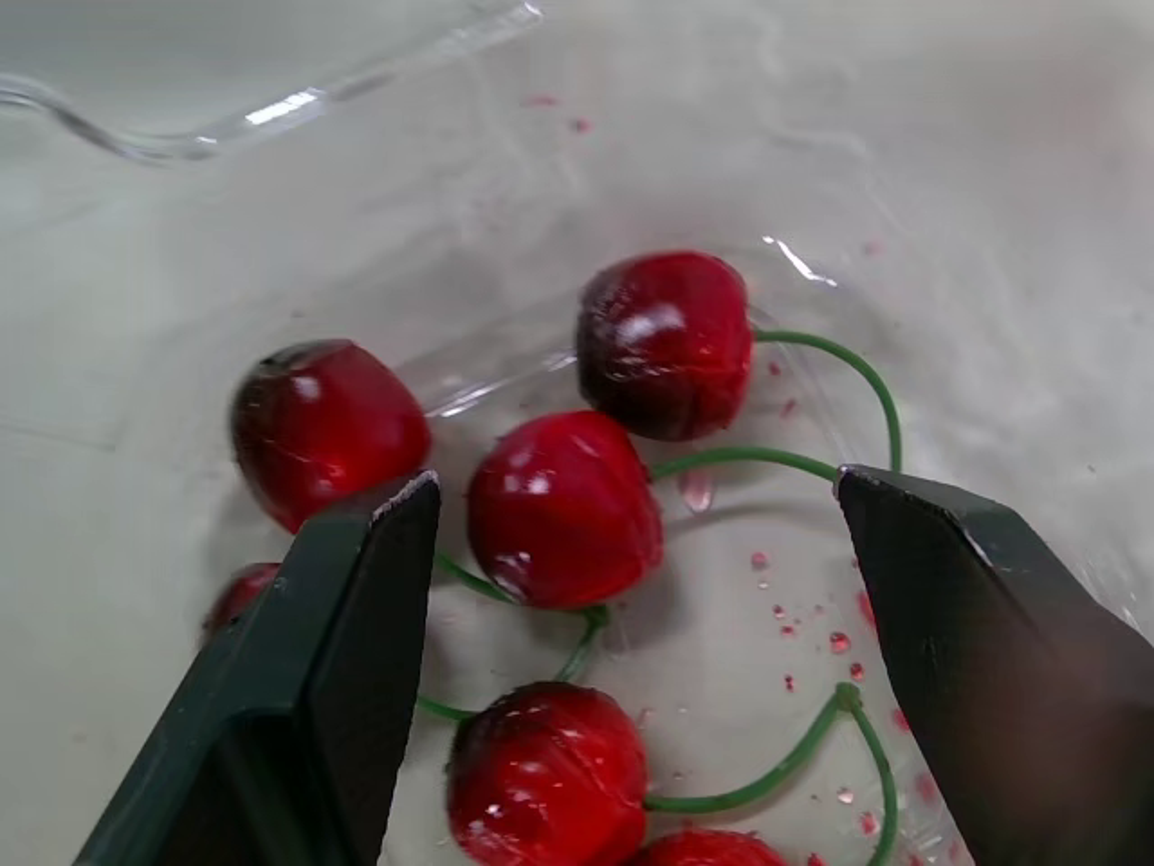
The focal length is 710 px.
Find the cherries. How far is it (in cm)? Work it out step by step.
Location: (558, 509)
Endpoints: (527, 423), (591, 605)
Size in the image = sqrt((591 - 527)^2 + (605 - 423)^2) = 193 px
Physical size: about 2.9 cm
Distance = focal length * physical size / size in the image = 710 * 2.9 / 193 = 10.7 cm
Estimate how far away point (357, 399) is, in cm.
10.7
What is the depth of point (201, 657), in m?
0.063
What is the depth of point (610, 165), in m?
0.138
